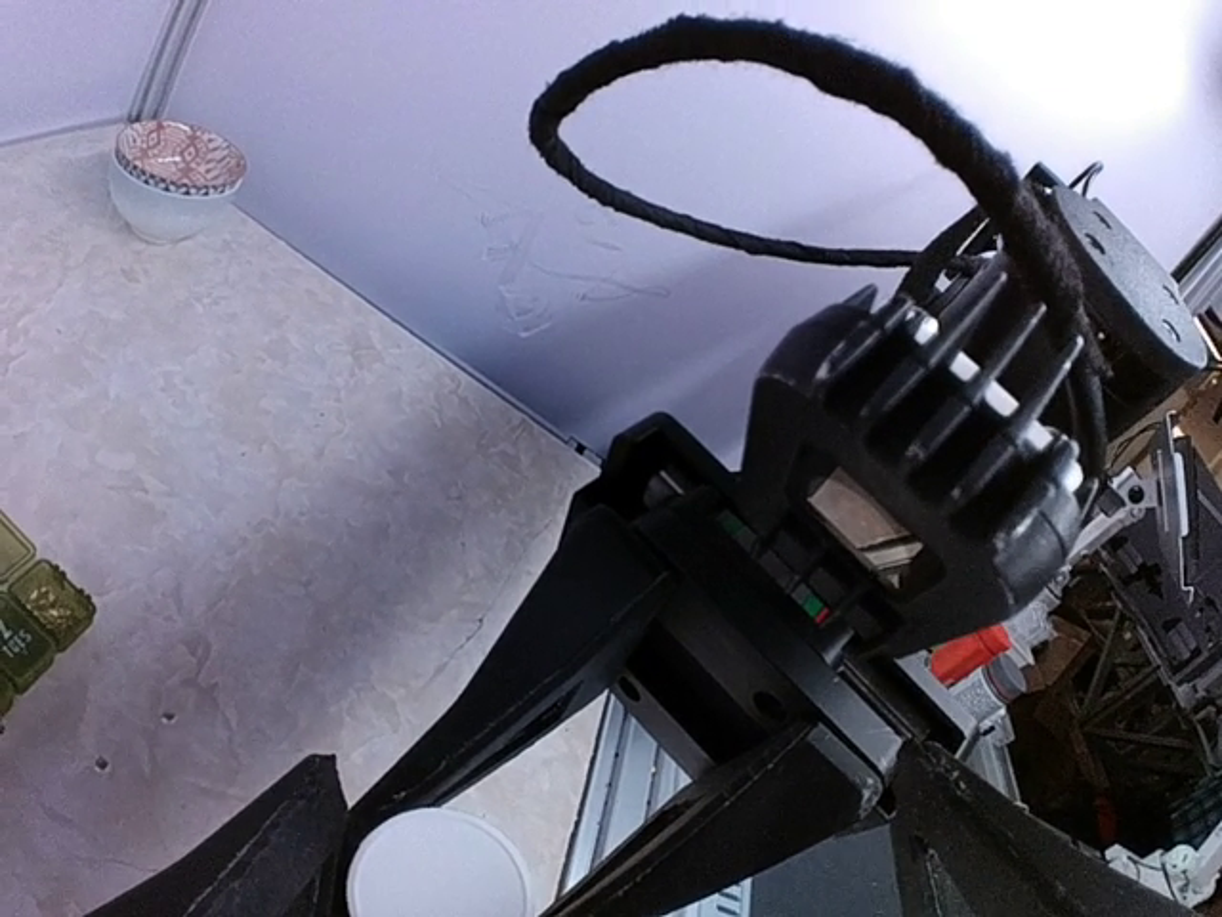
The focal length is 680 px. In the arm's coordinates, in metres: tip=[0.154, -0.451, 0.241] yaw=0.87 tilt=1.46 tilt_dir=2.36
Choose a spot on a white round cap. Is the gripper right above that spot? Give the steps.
White round cap: pixel (430, 860)
Spot straight below the gripper: (621, 793)
Gap right in the image ≈ -0.023 m
Gap up in the image ≈ -0.013 m
Image right, in the arm's axes = (cos(yaw), sin(yaw)) = (cos(0.87), sin(0.87)) = (0.645, 0.764)
Image up, in the arm's axes = (-sin(yaw), cos(yaw)) = (-0.764, 0.645)
Move = gap right · image right + gap up · image up = -0.023 · (0.645, 0.764) + (-0.013) · (-0.764, 0.645) = (-0.005, -0.026) m
Target = tip + move = (0.154, -0.451) + (-0.005, -0.026) = (0.149, -0.477) m
Length of the move = √((-0.005)² + (-0.026)²) = 0.026 m
Lined up (within 0.02 m)? 0.026 ≥ 0.02, so no
